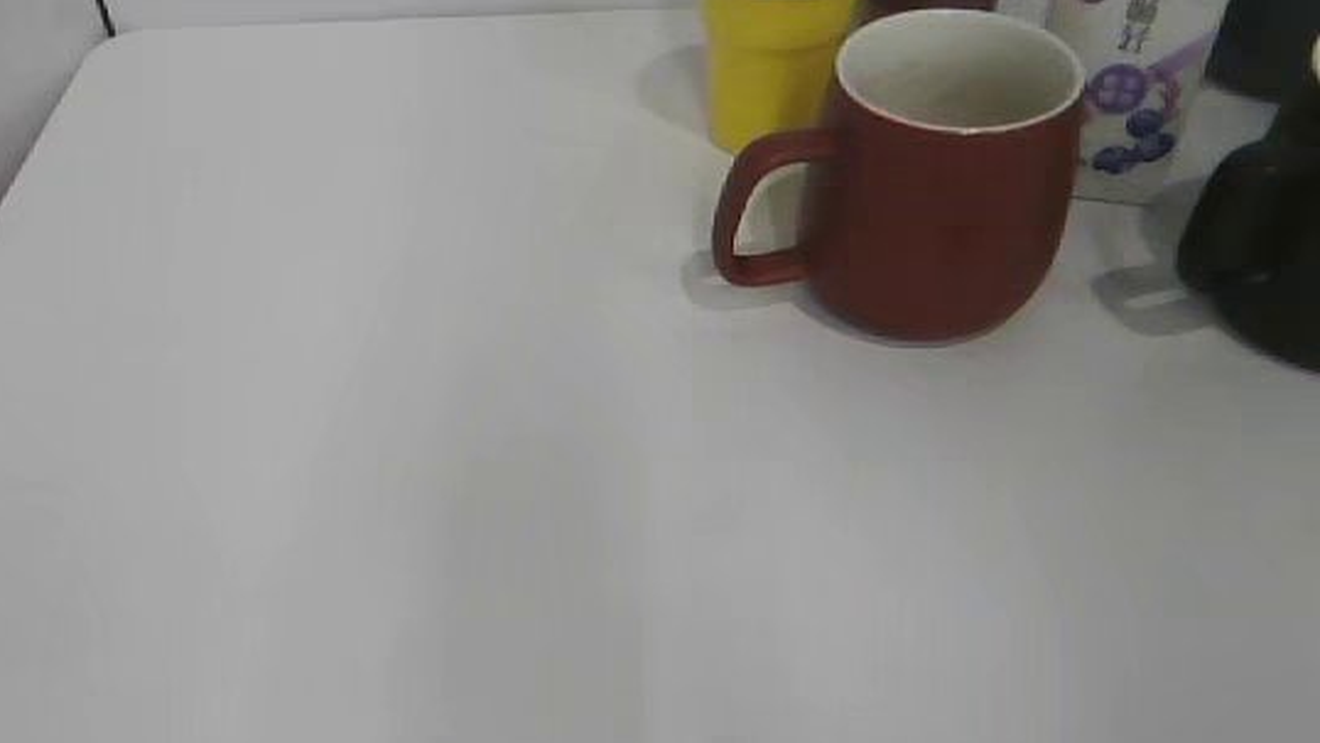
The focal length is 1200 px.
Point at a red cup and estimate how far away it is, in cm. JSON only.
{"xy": [945, 150], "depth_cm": 36.6}
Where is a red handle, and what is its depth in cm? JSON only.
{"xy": [776, 150], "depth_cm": 39.8}
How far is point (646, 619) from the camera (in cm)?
35.1
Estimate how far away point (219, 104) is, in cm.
56.6
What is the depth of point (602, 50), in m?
0.580
